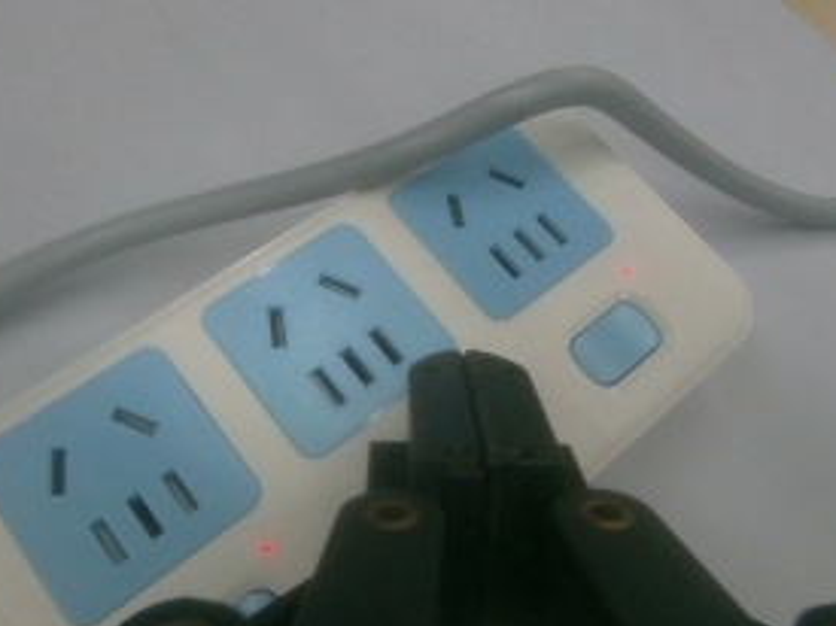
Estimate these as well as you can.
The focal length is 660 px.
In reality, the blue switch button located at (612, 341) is 11 millimeters wide.
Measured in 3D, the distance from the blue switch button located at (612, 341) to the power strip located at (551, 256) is 20 millimeters.
